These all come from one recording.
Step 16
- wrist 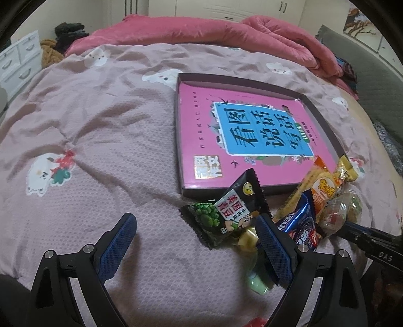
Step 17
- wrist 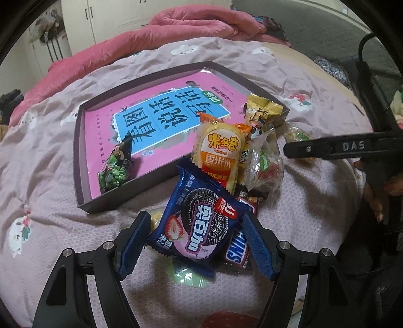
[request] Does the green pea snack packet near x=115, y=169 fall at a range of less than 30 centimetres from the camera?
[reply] yes
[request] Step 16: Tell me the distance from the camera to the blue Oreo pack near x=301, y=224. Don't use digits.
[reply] eleven centimetres
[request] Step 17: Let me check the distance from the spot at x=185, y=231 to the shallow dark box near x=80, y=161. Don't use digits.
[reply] seventeen centimetres
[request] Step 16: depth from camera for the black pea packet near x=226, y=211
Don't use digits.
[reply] twelve centimetres
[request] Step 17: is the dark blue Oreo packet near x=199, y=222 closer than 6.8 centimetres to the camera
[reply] no
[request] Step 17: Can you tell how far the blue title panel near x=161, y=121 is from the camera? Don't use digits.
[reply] twenty-one centimetres
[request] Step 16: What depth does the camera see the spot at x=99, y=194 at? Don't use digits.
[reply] fourteen centimetres
